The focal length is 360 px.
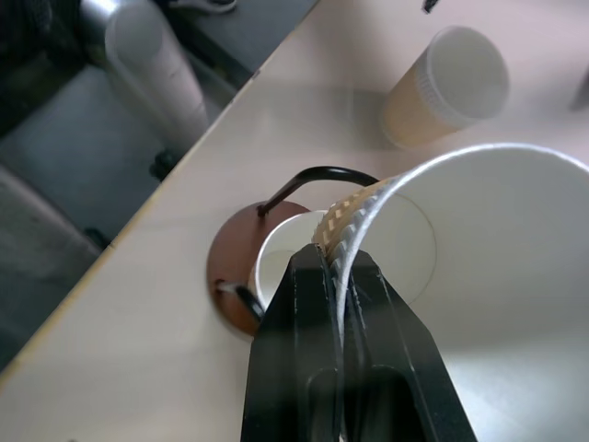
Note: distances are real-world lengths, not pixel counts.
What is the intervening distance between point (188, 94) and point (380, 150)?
25.2 cm

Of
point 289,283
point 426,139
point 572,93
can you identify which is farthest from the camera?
point 572,93

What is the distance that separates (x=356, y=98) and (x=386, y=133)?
4.3cm

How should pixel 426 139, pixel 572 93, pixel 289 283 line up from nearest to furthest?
pixel 289 283, pixel 426 139, pixel 572 93

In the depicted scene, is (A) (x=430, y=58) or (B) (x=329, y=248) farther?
(A) (x=430, y=58)

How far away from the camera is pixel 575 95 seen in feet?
1.358

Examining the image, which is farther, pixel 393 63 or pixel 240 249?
pixel 393 63

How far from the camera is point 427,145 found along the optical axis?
346mm

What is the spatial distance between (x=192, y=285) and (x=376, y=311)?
217 millimetres

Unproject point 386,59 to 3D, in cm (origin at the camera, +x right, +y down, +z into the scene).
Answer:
(9.4, -15.7, 35.0)

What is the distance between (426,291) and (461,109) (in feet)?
0.616

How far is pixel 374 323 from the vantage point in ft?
0.206

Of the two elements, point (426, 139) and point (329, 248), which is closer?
point (329, 248)

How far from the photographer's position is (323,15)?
0.339 meters

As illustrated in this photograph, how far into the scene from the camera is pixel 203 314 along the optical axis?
260mm

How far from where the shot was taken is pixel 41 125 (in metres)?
0.927

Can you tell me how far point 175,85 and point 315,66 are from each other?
0.605 feet

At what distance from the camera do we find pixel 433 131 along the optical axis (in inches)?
11.34

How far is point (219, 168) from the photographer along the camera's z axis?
0.927 feet

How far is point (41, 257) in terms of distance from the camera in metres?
0.421

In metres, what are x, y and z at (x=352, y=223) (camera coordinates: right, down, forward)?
(0.013, 0.001, 0.079)

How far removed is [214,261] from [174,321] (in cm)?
5.0

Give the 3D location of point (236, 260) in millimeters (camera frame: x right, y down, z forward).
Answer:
(-39, 29, 265)
